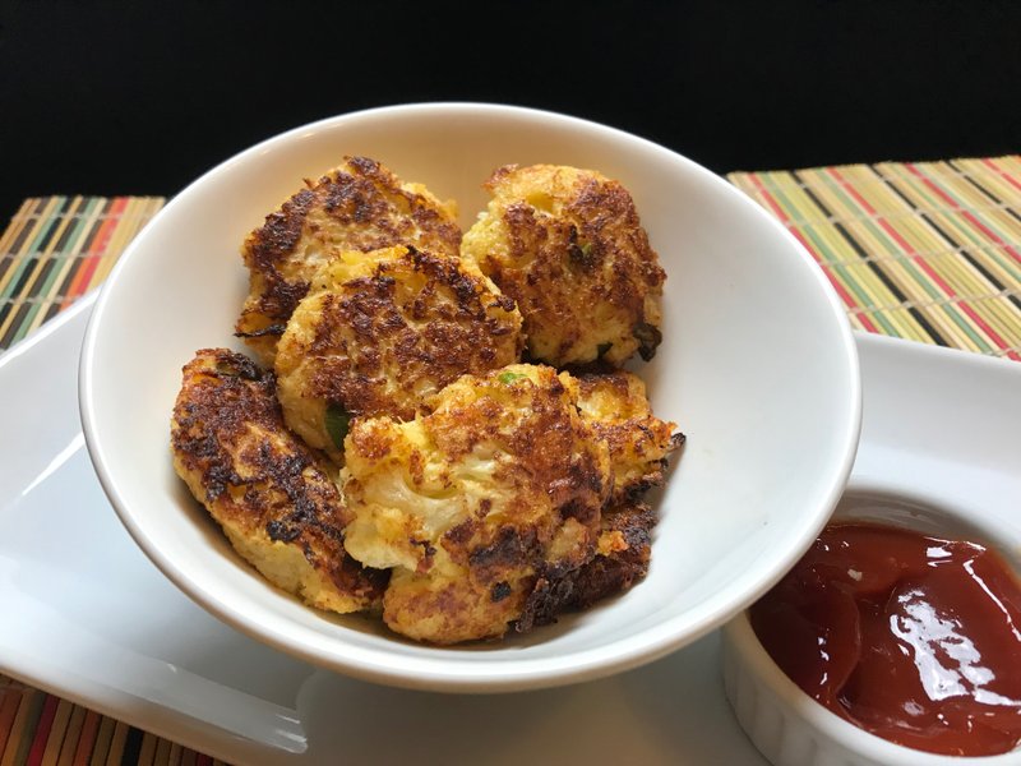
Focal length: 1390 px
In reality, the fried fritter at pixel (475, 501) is 5.6 cm wide.
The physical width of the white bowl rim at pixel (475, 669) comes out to 13.2 cm.
